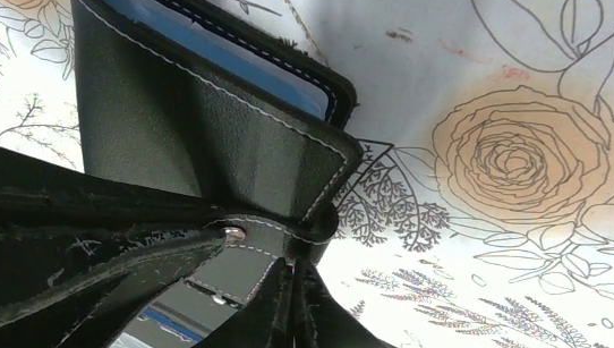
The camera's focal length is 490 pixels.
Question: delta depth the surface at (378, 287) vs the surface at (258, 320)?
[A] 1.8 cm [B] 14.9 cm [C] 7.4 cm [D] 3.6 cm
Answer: C

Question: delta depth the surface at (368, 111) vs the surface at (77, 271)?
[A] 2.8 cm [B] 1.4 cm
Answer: A

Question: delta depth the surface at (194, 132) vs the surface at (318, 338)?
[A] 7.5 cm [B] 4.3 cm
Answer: B

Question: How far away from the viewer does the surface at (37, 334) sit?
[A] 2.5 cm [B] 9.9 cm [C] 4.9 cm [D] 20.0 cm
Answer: B

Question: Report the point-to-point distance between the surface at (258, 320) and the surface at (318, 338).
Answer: 1.5 cm

